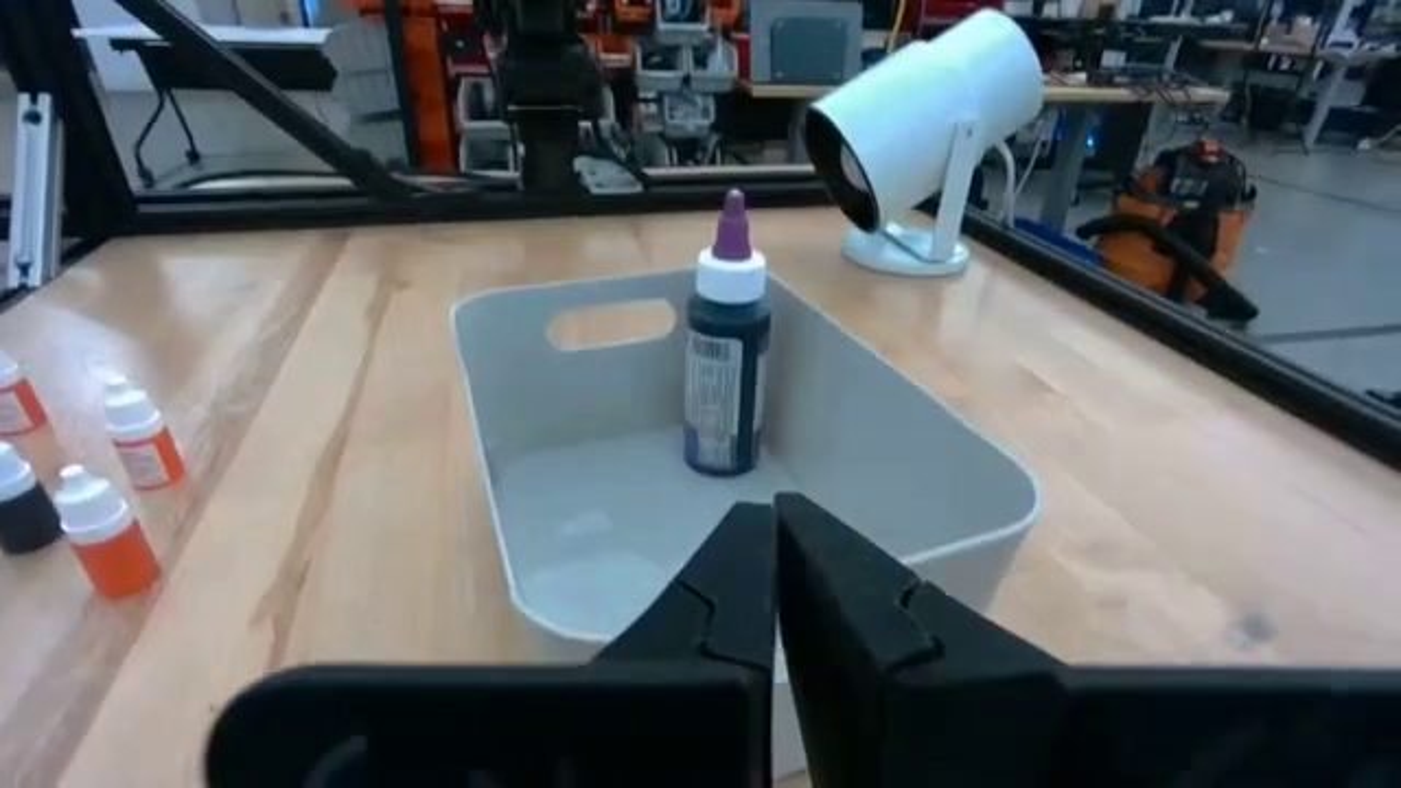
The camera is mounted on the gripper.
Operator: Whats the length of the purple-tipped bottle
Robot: 0.120 m.
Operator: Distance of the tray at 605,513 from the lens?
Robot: 0.295 m.
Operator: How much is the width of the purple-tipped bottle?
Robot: 0.030 m.
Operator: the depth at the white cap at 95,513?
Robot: 0.236 m.
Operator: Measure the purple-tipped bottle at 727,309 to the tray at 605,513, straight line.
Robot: 0.097 m.
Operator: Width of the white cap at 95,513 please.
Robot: 0.025 m.
